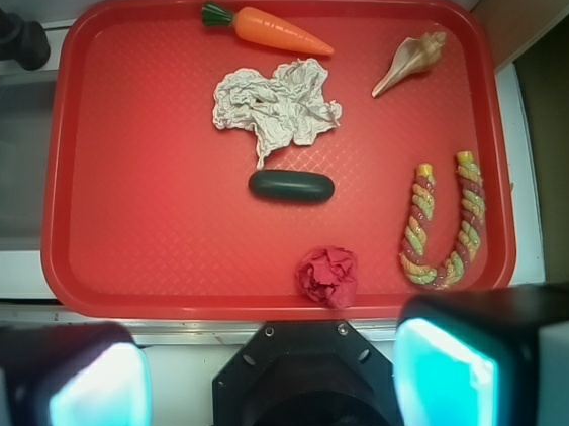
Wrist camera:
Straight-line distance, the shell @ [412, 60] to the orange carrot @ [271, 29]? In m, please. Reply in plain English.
That's roughly 0.131 m.
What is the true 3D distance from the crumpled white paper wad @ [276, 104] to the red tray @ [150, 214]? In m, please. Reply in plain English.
I get 0.143 m.
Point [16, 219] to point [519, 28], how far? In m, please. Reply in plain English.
Somewhere around 0.477 m.
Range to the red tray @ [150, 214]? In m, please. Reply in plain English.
It's 0.285 m away.
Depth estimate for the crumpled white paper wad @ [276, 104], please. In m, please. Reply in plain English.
Estimated at 0.274 m.
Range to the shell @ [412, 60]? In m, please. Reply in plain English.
Maybe 0.296 m.
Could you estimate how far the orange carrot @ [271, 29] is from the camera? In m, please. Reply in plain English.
About 0.296 m from the camera.
